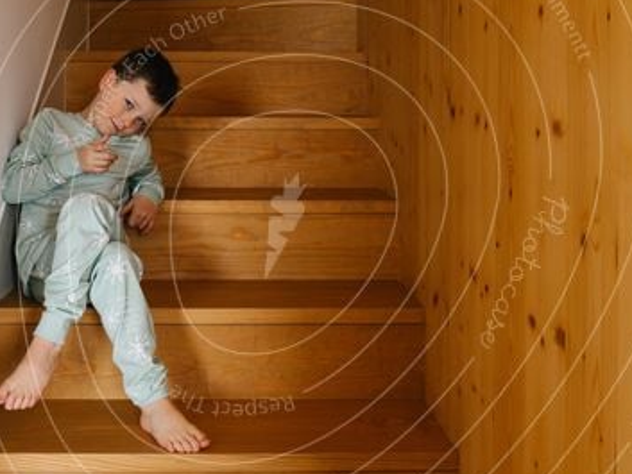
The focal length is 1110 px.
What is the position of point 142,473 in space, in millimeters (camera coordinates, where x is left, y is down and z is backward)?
(244, 332, -1533)

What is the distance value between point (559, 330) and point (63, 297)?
806mm

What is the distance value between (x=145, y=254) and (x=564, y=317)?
1036mm

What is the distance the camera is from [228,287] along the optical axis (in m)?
2.00

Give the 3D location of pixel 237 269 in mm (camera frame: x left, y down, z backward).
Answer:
(149, 61, -2074)

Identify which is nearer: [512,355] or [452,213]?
[512,355]

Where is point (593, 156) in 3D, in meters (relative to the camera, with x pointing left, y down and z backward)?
(-0.27, -0.08, -1.10)

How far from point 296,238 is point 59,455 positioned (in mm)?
713

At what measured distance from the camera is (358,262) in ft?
6.89

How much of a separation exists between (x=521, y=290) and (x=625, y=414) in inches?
13.6

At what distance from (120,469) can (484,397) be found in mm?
513

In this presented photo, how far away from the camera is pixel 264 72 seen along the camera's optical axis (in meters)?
2.49

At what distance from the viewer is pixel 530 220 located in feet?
4.28

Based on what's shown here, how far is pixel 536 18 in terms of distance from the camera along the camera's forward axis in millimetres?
1280

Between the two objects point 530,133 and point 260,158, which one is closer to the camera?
point 530,133

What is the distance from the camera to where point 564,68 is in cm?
119

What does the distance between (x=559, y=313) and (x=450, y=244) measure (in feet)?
1.63

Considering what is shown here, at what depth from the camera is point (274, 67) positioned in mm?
2504

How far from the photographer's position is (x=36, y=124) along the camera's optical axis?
1.92 metres

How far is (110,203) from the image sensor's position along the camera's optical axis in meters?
1.78

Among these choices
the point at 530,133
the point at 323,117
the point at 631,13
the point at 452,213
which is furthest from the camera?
the point at 323,117

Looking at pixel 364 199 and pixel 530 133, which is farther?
pixel 364 199

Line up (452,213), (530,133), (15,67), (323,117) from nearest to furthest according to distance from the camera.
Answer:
(530,133) → (452,213) → (15,67) → (323,117)
